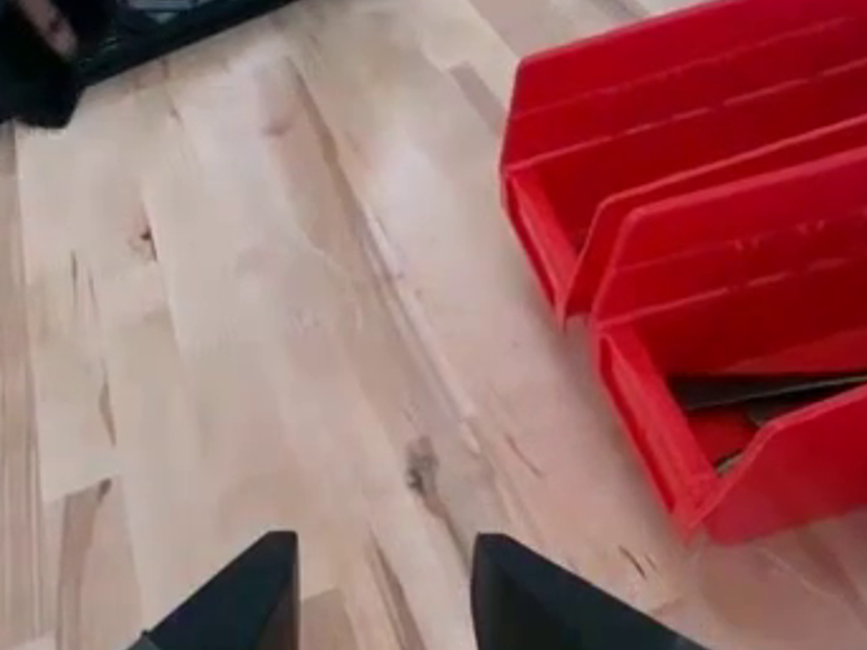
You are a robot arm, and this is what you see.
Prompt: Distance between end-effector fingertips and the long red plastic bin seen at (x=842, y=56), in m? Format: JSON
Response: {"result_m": 0.40}

